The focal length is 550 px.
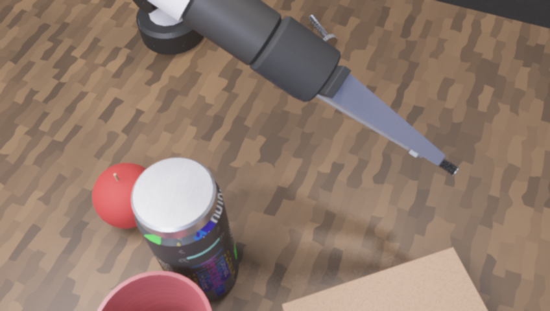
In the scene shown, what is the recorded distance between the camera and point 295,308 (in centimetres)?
45.5

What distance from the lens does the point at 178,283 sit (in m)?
0.407

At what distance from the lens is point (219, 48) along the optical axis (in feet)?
2.172

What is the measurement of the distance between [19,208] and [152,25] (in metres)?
0.251

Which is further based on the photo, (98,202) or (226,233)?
(98,202)

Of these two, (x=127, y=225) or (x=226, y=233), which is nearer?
(x=226, y=233)

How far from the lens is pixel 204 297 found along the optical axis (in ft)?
1.286

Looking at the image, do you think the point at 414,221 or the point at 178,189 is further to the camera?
the point at 414,221

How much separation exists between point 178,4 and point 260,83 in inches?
10.46

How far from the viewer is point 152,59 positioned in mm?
656

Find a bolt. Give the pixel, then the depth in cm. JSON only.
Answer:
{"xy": [322, 32], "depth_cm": 65.2}

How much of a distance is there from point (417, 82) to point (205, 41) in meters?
0.258

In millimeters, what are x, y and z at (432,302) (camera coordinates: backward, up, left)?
(-453, -122, -130)

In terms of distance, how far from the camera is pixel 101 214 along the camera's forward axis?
0.502 meters

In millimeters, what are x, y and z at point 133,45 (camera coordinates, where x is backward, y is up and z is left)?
(-671, 136, 174)

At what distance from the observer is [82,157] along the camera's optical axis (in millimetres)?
583

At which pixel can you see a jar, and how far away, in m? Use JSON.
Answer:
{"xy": [187, 223], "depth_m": 0.369}

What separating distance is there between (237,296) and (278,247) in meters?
0.060

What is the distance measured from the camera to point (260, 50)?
0.379 m
